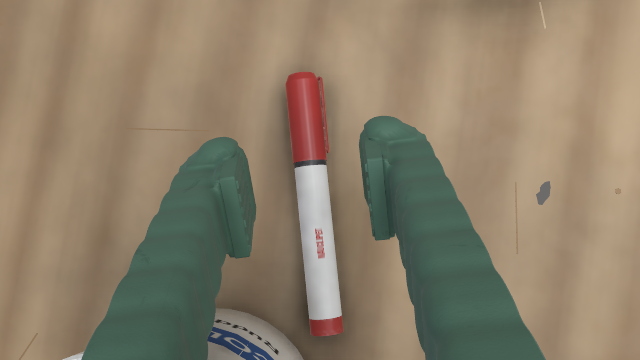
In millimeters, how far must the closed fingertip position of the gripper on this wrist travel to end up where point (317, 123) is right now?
61

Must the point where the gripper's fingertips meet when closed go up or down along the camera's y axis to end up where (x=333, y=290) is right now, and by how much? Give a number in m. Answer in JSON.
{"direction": "down", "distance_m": 0.057}

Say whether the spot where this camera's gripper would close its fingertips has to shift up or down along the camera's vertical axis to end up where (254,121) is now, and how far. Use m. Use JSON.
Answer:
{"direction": "up", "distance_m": 0.031}

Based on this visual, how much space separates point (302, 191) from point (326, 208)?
0.049 feet

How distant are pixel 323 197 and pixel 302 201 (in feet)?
0.04

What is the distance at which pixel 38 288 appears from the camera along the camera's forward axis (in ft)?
0.98

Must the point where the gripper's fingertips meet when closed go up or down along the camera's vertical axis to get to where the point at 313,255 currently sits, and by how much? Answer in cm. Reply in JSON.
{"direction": "down", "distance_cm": 3.9}

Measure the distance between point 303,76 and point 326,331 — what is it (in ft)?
0.43

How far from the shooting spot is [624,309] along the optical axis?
0.29 m

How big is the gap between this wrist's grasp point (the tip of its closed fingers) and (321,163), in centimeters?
5.3

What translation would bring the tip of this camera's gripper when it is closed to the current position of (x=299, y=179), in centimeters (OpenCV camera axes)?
(-0.5, 0.1, 5.2)

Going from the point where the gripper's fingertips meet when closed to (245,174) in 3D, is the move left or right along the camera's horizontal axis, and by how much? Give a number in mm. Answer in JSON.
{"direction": "left", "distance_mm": 25}

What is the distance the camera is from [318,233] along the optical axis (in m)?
0.28

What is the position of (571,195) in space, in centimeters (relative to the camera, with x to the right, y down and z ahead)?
(13.4, 0.8, 29.5)

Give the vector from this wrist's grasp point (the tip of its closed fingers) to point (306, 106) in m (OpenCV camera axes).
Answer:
(-0.001, -0.037, 0.052)

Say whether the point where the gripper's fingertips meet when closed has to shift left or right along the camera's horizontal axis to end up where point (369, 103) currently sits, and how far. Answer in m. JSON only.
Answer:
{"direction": "right", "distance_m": 0.033}

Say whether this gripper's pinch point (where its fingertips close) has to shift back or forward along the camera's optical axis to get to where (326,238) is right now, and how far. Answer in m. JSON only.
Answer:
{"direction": "forward", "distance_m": 0.048}

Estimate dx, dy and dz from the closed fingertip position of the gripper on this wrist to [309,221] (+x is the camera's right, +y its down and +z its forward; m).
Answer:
(0.000, 0.022, 0.048)

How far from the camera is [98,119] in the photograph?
1.008 ft

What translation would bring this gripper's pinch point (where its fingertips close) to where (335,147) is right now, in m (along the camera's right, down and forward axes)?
(0.014, -0.017, 0.068)
